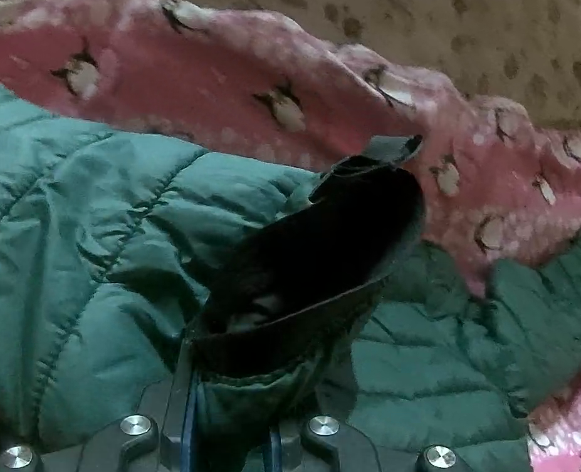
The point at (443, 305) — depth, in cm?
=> 35.9 cm
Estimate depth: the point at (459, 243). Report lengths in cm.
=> 42.3 cm
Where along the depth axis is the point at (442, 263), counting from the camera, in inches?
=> 15.0 in
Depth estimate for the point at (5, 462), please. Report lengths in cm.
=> 5.0 cm
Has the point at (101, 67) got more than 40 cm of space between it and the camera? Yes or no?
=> No
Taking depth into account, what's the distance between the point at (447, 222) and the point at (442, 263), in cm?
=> 5.6 cm
